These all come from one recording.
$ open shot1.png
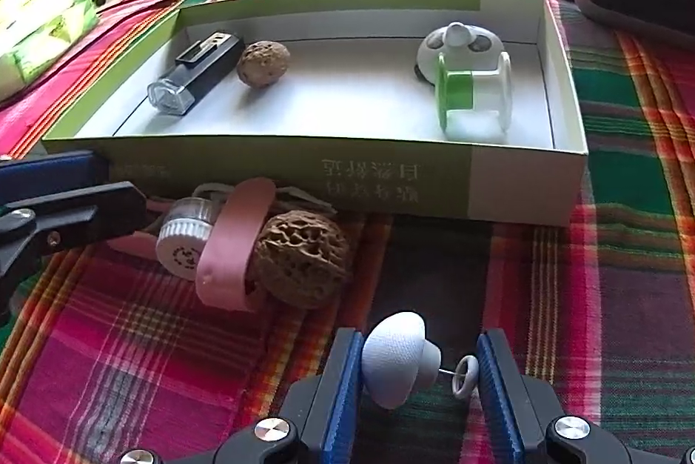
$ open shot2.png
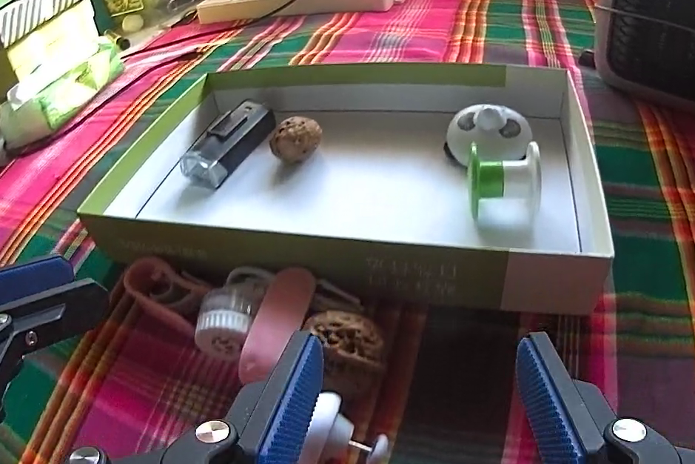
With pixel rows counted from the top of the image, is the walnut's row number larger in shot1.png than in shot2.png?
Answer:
Yes
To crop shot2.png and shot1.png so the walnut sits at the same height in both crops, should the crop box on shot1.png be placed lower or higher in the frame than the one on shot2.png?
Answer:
Lower
